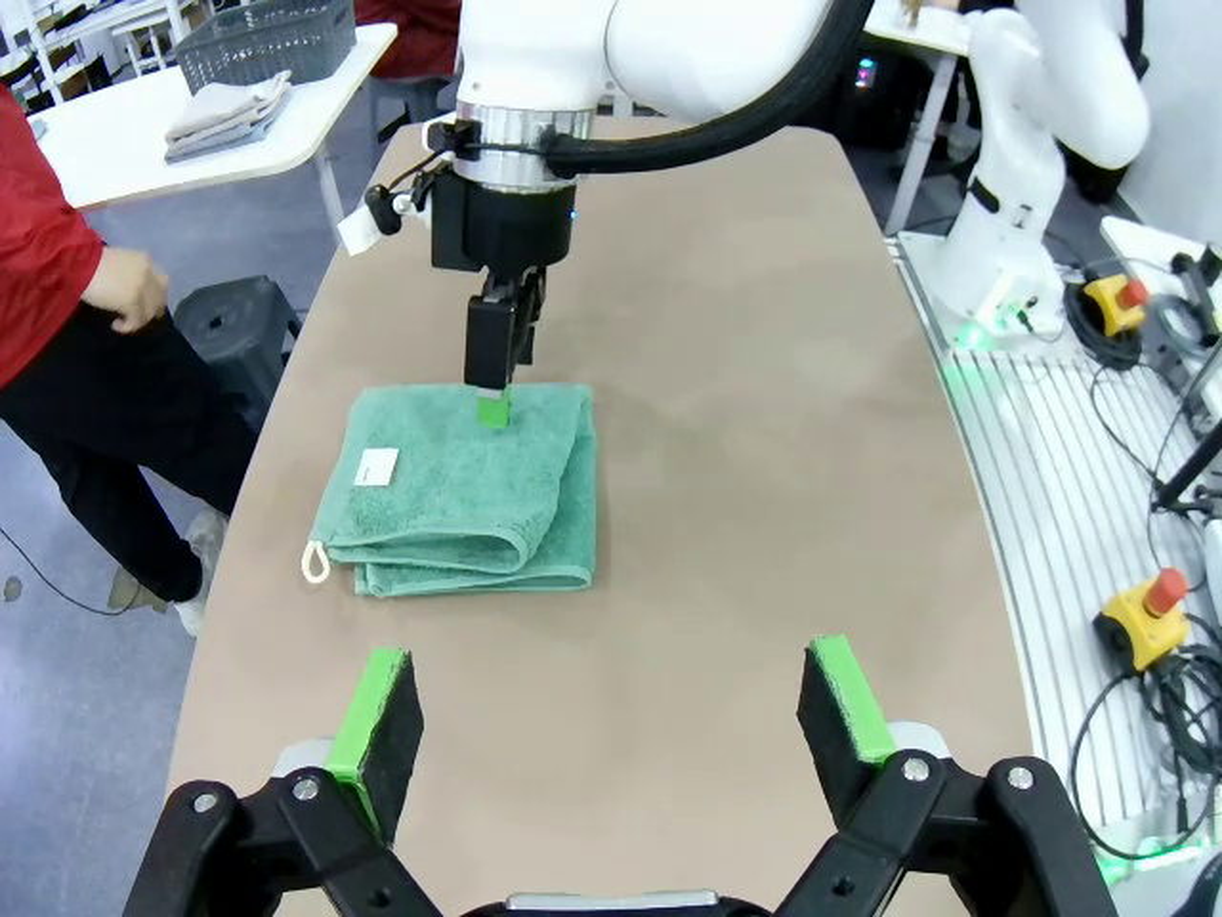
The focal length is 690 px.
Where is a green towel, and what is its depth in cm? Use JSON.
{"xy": [482, 507], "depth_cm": 47.7}
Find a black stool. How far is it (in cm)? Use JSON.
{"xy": [235, 323], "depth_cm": 129.6}
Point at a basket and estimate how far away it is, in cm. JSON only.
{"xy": [243, 46], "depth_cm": 92.1}
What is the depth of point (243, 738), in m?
0.40
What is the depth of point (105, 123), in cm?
99.6
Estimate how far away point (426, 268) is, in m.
0.66
